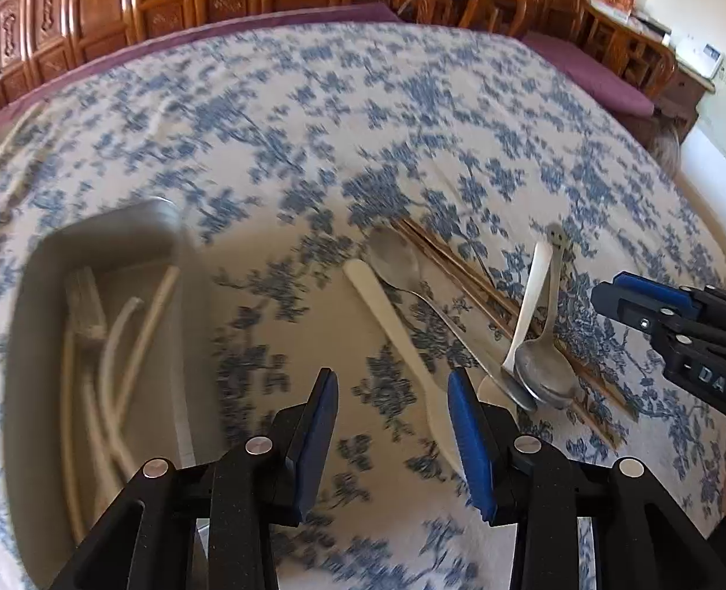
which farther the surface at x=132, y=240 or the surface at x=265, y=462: surface at x=132, y=240
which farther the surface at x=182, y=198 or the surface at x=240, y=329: surface at x=182, y=198
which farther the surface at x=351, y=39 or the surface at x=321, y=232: surface at x=351, y=39
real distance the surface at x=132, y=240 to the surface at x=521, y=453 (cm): 23
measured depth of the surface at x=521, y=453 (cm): 7
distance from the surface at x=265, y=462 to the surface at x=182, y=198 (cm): 24
